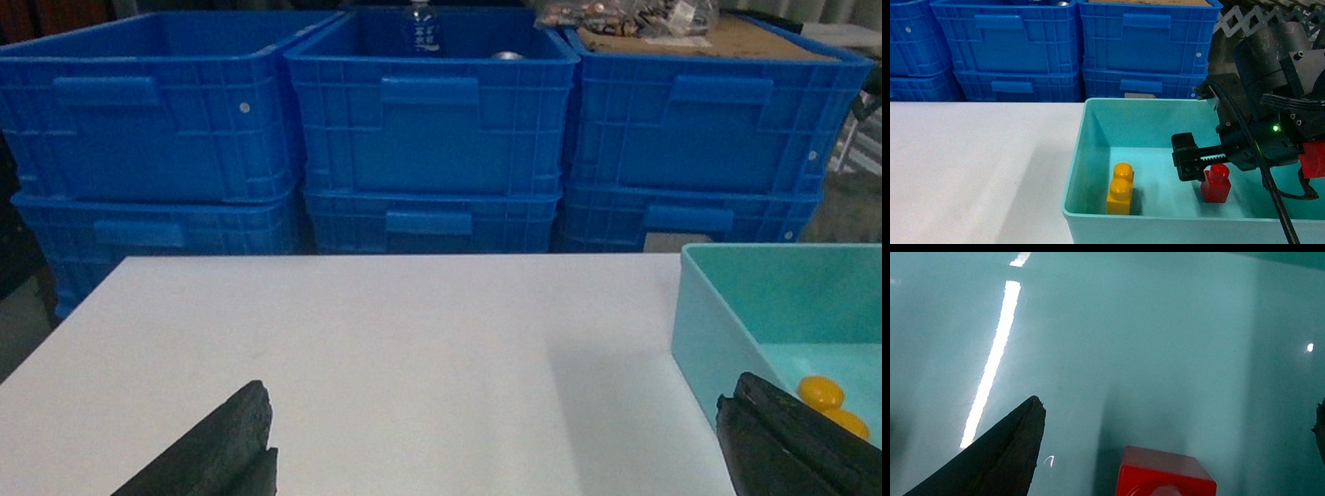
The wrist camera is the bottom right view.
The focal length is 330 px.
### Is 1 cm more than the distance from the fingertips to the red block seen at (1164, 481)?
no

